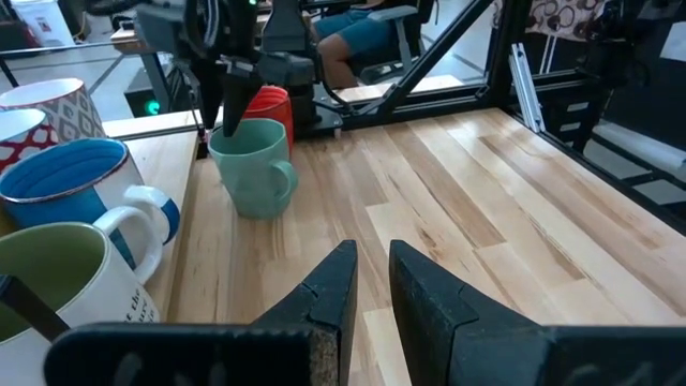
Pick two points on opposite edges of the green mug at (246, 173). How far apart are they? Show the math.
Actual size ~ 7.9 cm
Opposite edges: (223, 183), (287, 156)
Apparent size = sqrt((287 - 223)**2 + (183 - 156)**2) = 69 px
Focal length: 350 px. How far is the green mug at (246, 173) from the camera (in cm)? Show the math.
Distance from the camera = focal length * actual size / apparent size = 350 * 7.9 / 69 = 40.1 cm
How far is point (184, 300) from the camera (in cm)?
33.5
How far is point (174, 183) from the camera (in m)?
0.41
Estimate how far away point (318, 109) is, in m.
0.60
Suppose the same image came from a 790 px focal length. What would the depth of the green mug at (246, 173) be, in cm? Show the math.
Distance from the camera = focal length * actual size / apparent size = 790 * 7.9 / 69 = 90.4 cm
